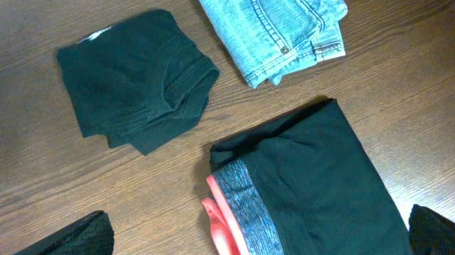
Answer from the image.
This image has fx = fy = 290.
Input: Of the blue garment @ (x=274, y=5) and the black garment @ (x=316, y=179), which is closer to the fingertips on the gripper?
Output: The black garment
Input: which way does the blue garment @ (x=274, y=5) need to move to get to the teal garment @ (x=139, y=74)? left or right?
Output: Left
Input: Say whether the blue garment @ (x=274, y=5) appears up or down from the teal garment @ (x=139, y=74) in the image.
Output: Up
